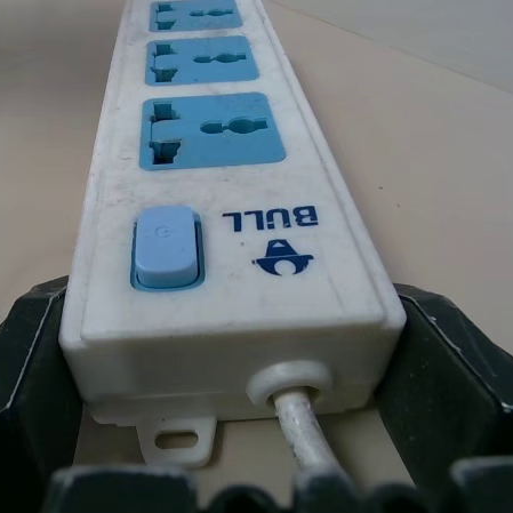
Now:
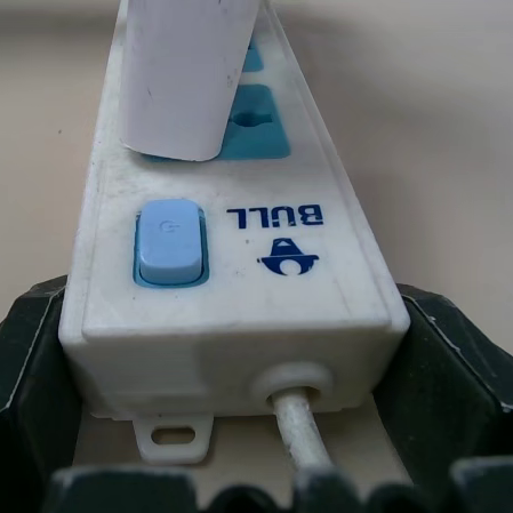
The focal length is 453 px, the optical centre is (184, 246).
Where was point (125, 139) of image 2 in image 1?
moved
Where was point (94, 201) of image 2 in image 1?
moved
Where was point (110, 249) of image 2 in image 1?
moved
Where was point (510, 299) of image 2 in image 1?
hidden
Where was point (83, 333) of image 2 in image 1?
moved
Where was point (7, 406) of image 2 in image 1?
on the gripper
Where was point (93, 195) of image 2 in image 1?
moved
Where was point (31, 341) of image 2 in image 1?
on the gripper
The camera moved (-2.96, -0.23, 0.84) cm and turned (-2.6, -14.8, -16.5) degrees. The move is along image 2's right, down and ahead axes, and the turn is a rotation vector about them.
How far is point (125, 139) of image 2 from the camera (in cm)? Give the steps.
Match in image 1: it moved, so can't triangulate
Estimated depth ≈ 9.3 cm
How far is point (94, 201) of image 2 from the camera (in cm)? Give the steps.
Match in image 1: it moved, so can't triangulate
Estimated depth ≈ 8.9 cm
